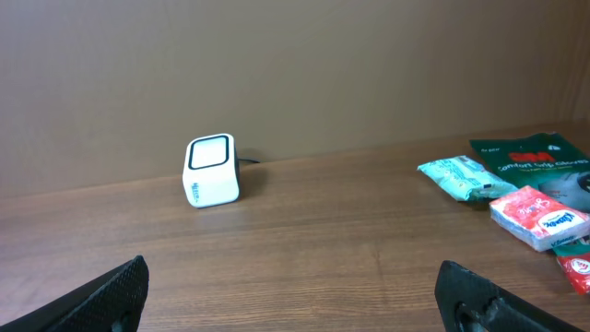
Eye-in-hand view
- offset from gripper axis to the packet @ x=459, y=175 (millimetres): 232 to the right, then 115 down
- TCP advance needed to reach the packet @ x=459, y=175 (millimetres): 302
